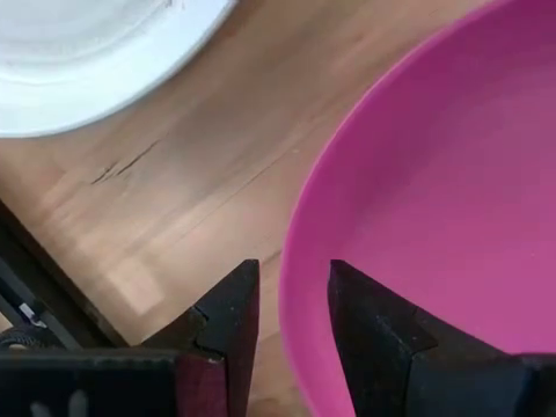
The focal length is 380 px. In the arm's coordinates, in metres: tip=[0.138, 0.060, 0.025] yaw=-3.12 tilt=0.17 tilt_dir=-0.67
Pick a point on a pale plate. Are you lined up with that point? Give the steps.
Pale plate: pixel (21, 68)
Spot straight below the gripper: (302, 248)
Error right in the picture ~ -0.105 m
Error up in the picture ~ 0.063 m
Picture right, in the arm's axes = (cos(yaw), sin(yaw)) = (cos(-3.12), sin(-3.12)) = (-1.000, -0.022)
Picture up, in the arm's axes = (-sin(yaw), cos(yaw)) = (0.022, -1.000)
Move = error right * picture right + error up * picture up = -0.105 * (-1.000, -0.022) + 0.063 * (0.022, -1.000) = (0.106, -0.061) m
Target = tip + move = (0.138, 0.060) + (0.106, -0.061) = (0.244, -0.001) m
Length of the move = sqrt(0.106**2 + (-0.061)**2) = 0.122 m
Lined up (within 0.02 m)? 0.122 >= 0.02, so no
